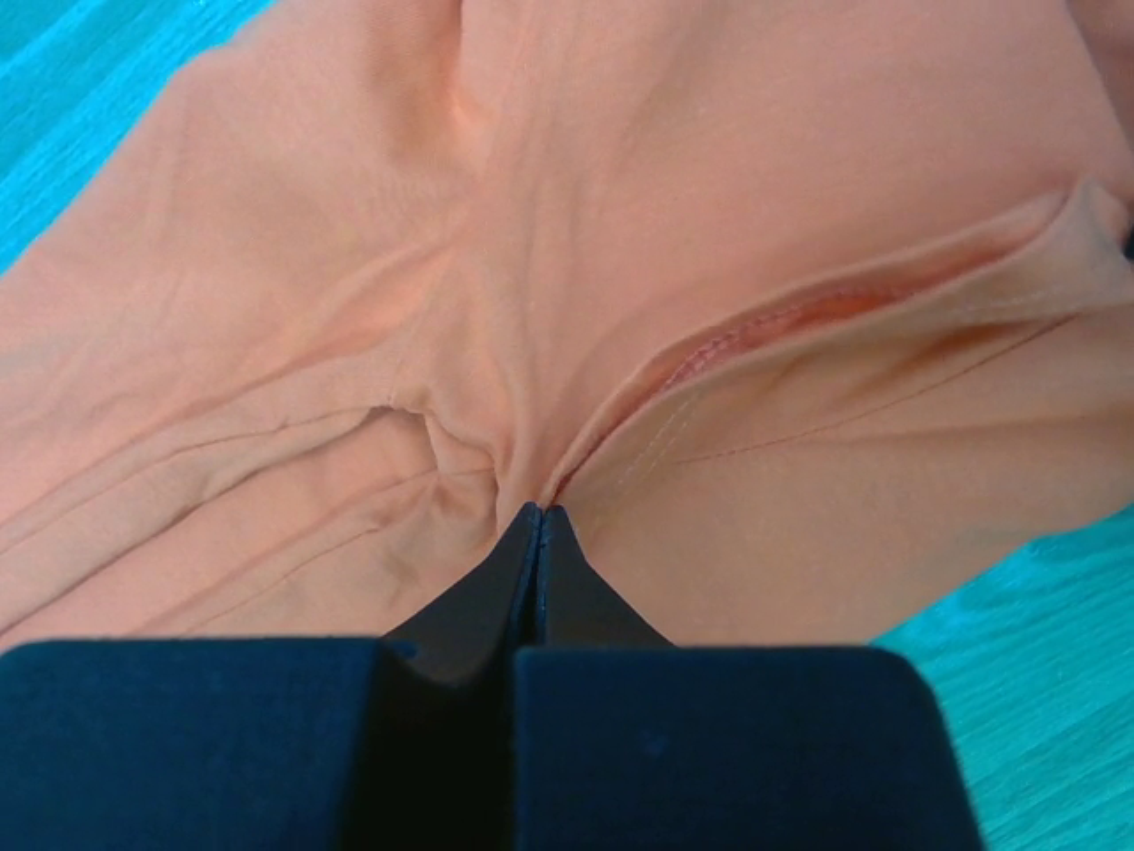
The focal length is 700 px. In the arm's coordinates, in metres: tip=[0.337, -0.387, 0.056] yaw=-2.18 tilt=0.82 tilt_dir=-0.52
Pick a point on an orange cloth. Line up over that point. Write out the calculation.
Orange cloth: at (757, 284)
Spot straight below the gripper: (556, 502)
Gap right in the picture ≈ 0.048 m
Gap up in the picture ≈ 0.053 m
Picture right, in the arm's axes = (cos(yaw), sin(yaw)) = (cos(-2.18), sin(-2.18)) = (-0.572, -0.820)
Picture up, in the arm's axes = (-sin(yaw), cos(yaw)) = (0.820, -0.572)
Move = gap right × picture right + gap up × picture up = 0.048 × (-0.572, -0.820) + 0.053 × (0.820, -0.572) = (0.016, -0.070) m
Target = tip + move = (0.337, -0.387) + (0.016, -0.070) = (0.353, -0.457) m
Length of the move = √(0.016² + (-0.070)²) = 0.072 m
Already lined up (within 0.02 m)? 0.072 ≥ 0.02, so no
